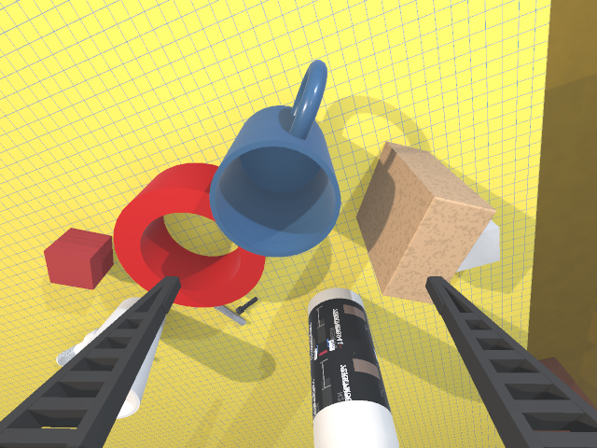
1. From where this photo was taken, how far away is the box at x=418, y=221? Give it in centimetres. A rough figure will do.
17 centimetres
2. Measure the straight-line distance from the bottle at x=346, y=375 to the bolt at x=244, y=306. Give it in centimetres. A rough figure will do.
13 centimetres
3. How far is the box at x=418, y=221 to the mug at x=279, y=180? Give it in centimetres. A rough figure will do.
12 centimetres
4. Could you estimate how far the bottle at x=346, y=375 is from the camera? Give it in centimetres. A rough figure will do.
24 centimetres
